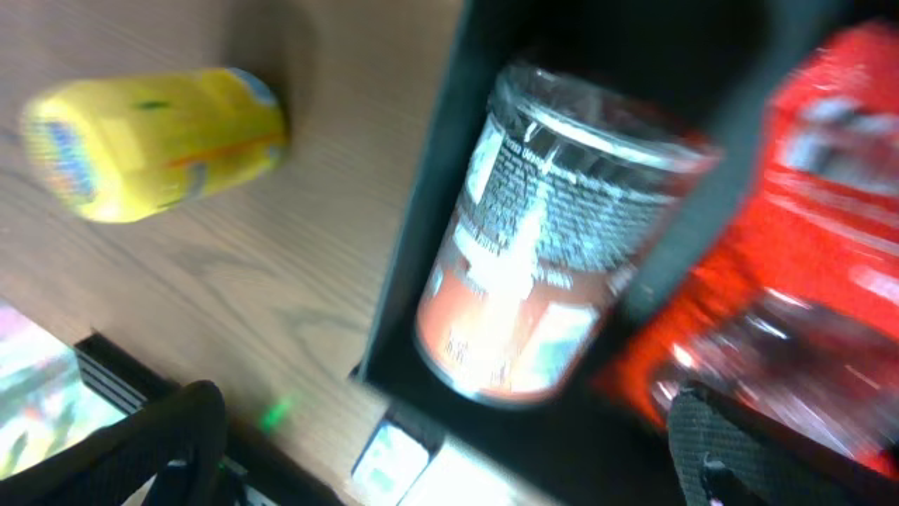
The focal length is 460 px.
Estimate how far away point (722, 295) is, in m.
0.156
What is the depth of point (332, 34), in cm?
20.8
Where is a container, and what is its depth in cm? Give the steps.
Location: (145, 141)
Endpoints: (148, 75), (160, 211)
Apparent size = √((160 − 148)² + (211 − 75)²) = 137 px
True size ≈ 5.5 cm
Distance from the camera = focal length × true size / apparent size = 460 × 5.5 / 137 = 18.5 cm
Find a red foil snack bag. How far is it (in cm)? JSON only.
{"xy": [806, 248], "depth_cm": 12.6}
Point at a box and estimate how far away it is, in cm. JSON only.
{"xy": [694, 55], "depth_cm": 15.0}
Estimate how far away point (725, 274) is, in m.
0.156
